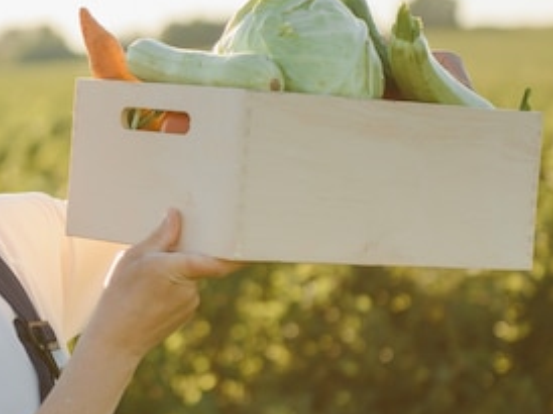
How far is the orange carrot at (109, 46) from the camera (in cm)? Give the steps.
Endpoints: (83, 7), (116, 80)
Physical span ≈ 15.7 cm
Span in pixels = √((116 - 83)² + (80 - 7)²) = 80 px
Focal length ≈ 1510 px
Depth = focal length · physical span / span in pixels = 1510 · 15.7 / 80 = 296.3 cm
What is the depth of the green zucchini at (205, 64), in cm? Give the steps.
Endpoints: (125, 59), (280, 71)
Physical span ≈ 27.1 cm
Span in pixels = √((280 - 125)² + (71 - 59)²) = 155 px
Depth = focal length · physical span / span in pixels = 1510 · 27.1 / 155 = 264.0 cm
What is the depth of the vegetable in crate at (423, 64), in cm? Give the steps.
Endpoints: (402, 3), (490, 109)
Physical span ≈ 24.9 cm
Span in pixels = √((490 - 402)² + (109 - 3)²) = 138 px
Depth = focal length · physical span / span in pixels = 1510 · 24.9 / 138 = 272.5 cm
